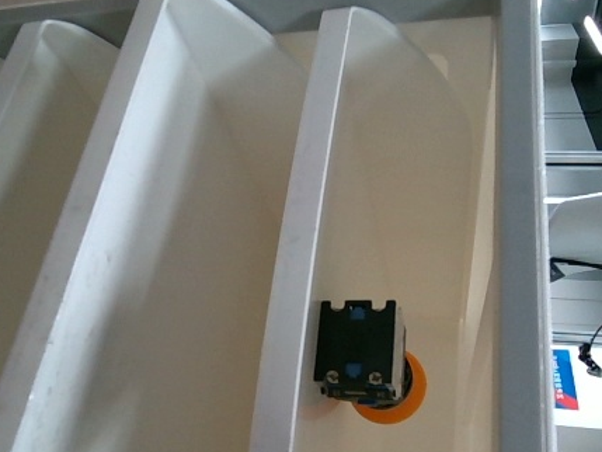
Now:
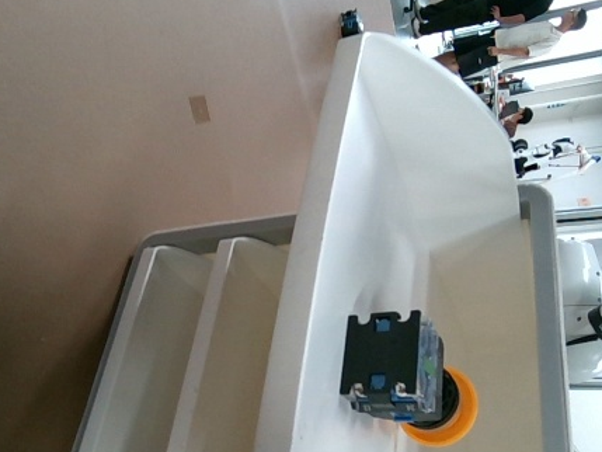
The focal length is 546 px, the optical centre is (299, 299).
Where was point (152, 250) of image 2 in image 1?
out of view
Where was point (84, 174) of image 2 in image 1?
out of view
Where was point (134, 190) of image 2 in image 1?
out of view
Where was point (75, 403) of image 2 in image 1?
out of view
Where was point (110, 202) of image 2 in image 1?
out of view
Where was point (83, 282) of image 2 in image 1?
out of view
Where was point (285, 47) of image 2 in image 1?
out of view
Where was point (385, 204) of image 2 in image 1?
out of view
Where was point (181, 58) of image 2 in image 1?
out of view
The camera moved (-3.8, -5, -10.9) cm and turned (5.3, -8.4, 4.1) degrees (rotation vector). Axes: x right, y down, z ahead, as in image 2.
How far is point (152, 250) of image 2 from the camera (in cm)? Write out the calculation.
In image 1: out of view, so can't triangulate
Depth by eye ≈ 39.5 cm
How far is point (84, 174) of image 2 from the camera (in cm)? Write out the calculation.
In image 1: out of view, so can't triangulate
Depth by eye ≈ 36.3 cm
